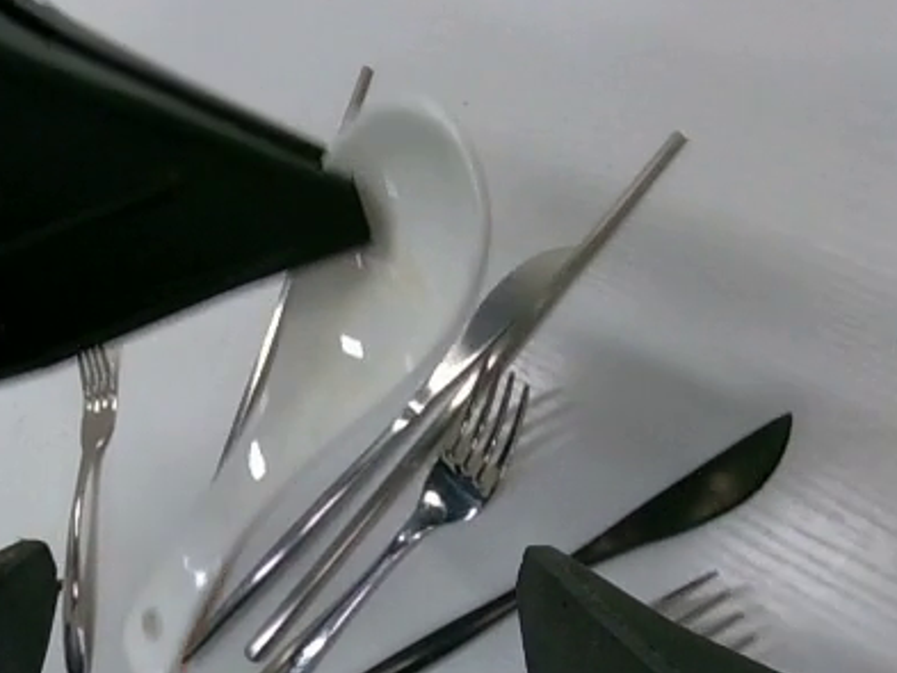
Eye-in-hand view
Prompt: What distance is the table fork @ (466, 475) from the robot's fingertips?
Response: about 16.1 centimeters

Prompt: Tell me the distance between the camera and the black knife.
Response: about 25.0 centimeters

Prompt: Whether the black knife is to the gripper's right.
Response: yes

